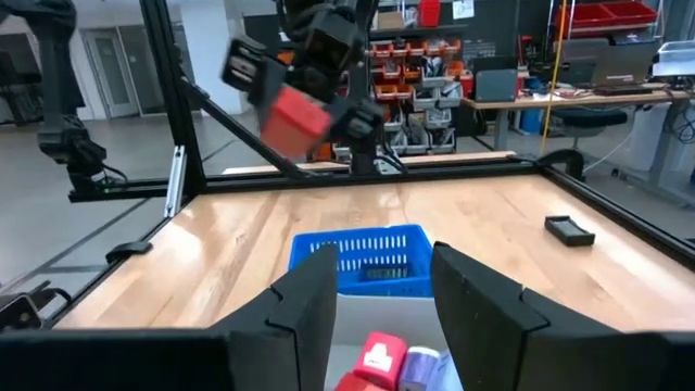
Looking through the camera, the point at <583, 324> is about 6 cm away.
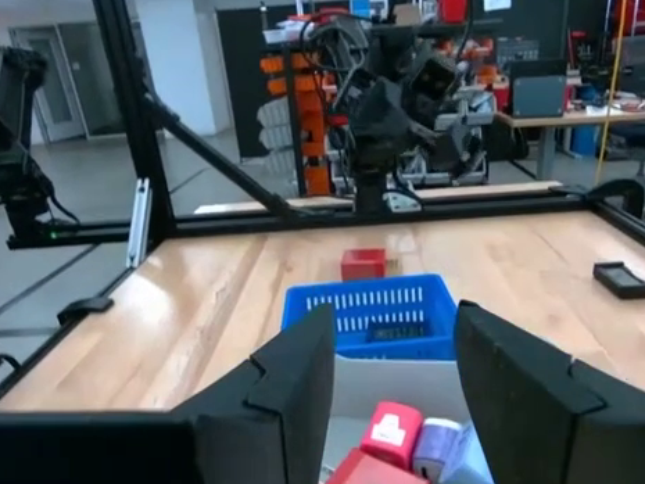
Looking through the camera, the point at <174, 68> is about 484 cm away.
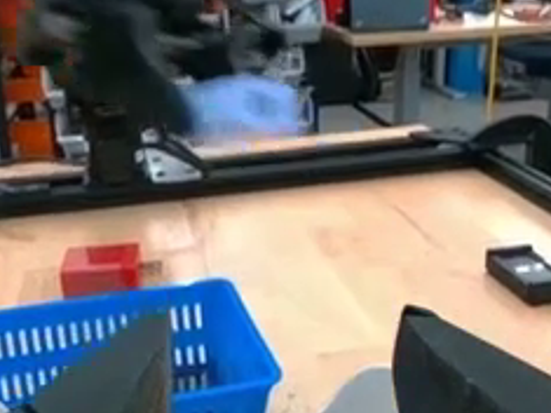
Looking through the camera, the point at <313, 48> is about 232 cm away.
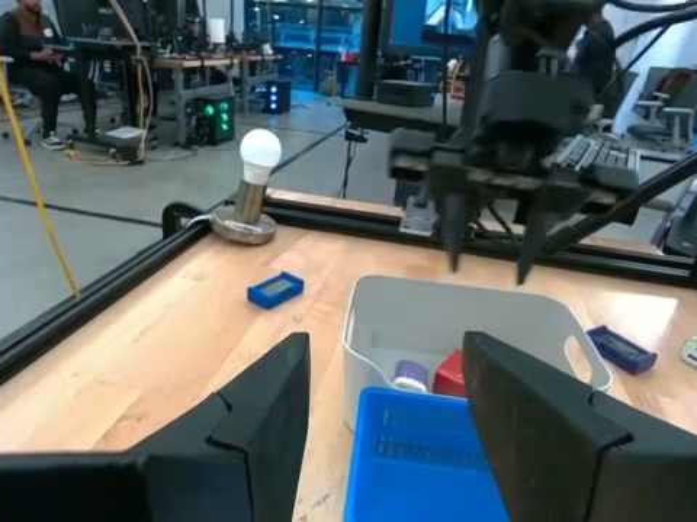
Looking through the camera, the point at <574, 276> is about 68 cm away.
